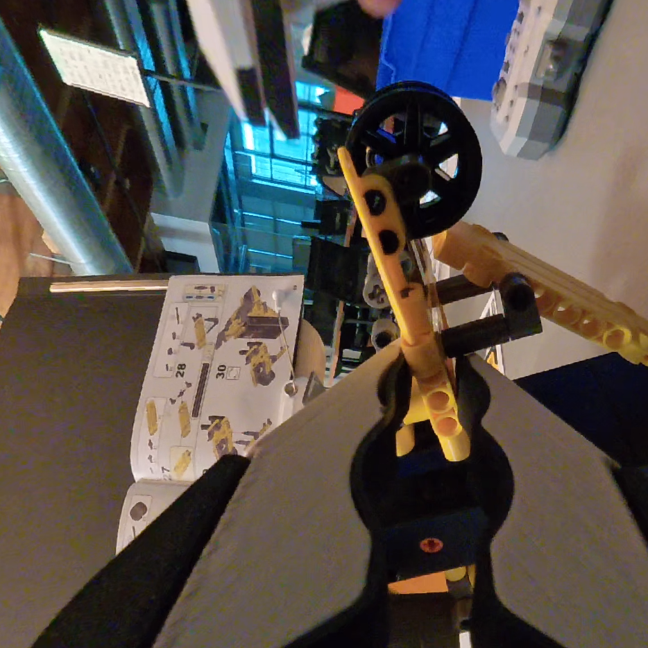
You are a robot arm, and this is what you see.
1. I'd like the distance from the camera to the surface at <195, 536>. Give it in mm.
83
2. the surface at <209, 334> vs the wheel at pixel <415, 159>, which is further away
surface at <209, 334>
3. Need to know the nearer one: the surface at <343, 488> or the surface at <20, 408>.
surface at <343, 488>
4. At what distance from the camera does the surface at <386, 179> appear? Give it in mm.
118
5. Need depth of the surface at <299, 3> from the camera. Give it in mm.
223
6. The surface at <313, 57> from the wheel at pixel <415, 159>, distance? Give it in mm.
2271
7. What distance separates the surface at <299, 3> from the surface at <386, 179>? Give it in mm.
134
